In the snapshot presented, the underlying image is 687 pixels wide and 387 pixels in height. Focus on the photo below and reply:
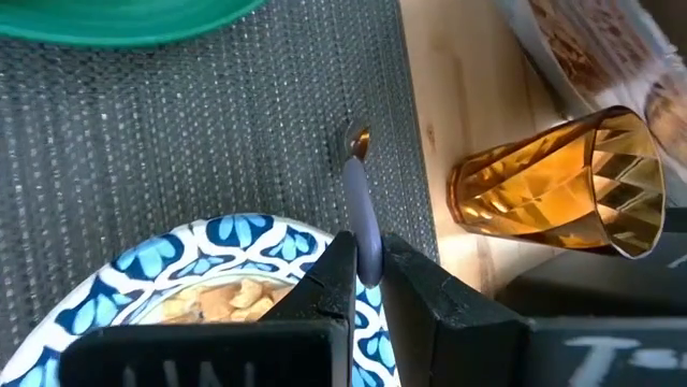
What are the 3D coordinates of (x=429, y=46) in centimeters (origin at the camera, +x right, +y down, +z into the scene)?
(7.1, -11.7, 28.3)

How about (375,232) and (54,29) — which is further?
(54,29)

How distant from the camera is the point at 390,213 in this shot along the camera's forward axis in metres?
0.246

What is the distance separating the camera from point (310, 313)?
6.0 cm

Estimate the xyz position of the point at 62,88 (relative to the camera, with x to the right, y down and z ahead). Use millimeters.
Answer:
(-138, -50, 171)

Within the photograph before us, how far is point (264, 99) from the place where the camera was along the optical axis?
0.216 m

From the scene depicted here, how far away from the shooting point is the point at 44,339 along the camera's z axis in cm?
12.9

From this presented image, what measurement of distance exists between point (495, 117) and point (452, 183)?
83 mm

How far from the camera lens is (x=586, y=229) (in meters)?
0.197

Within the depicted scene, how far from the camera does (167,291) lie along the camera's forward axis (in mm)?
162

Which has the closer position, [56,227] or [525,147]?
[56,227]

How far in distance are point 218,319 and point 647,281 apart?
0.265m

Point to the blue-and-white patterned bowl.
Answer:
(161, 268)

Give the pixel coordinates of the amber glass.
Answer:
[558, 184]

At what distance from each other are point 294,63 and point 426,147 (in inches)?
4.56

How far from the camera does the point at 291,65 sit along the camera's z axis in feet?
0.743

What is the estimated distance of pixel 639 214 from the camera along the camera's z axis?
0.685 ft

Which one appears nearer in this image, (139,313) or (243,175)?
(139,313)

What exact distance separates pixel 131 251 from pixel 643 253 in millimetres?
256

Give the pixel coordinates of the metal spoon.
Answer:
(357, 204)
